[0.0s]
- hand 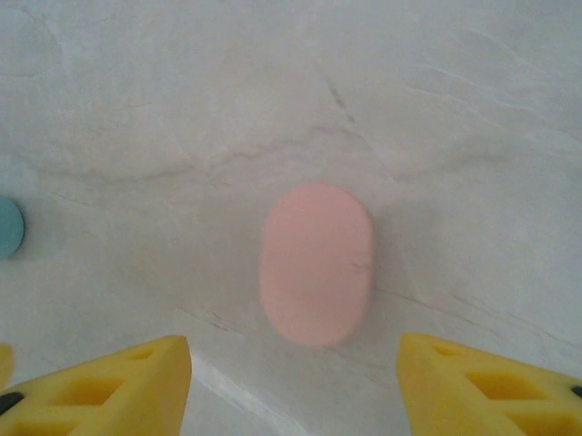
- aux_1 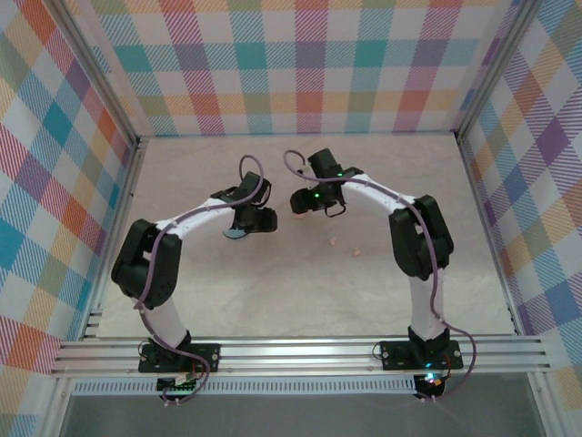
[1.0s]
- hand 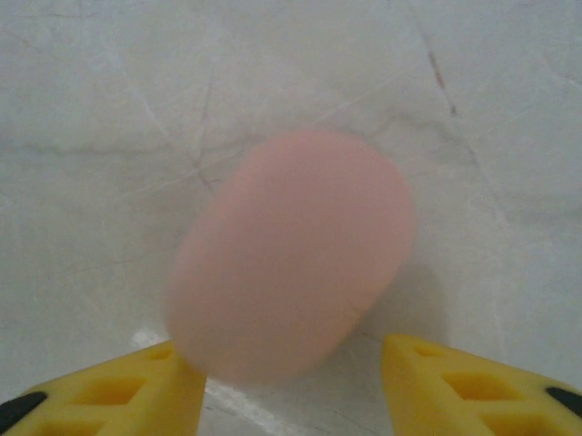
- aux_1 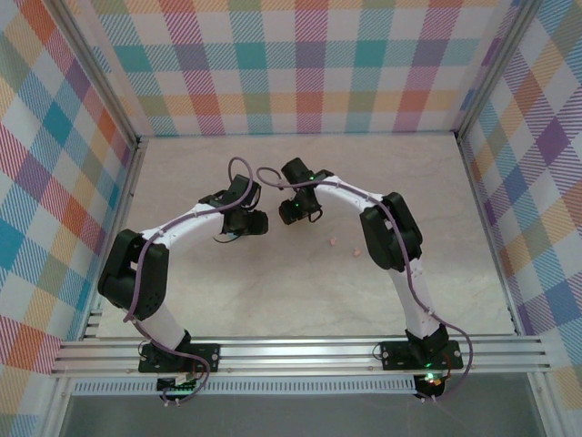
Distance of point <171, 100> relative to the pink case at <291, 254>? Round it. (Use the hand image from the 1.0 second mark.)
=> 5 centimeters
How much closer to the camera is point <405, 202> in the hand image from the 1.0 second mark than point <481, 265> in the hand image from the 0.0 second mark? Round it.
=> 4 centimeters
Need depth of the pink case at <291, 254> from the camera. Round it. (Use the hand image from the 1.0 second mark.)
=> 9 centimeters
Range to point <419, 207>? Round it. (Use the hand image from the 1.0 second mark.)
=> 10 centimeters
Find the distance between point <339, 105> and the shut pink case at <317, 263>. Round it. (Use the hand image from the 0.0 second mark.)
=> 7 centimeters
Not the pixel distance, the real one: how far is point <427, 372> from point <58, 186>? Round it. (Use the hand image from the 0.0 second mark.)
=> 20 centimeters
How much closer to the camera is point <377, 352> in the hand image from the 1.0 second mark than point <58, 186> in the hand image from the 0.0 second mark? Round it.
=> 10 centimeters
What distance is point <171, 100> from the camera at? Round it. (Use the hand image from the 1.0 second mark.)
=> 10 centimeters
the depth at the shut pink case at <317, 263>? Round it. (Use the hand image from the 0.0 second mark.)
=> 13 centimeters
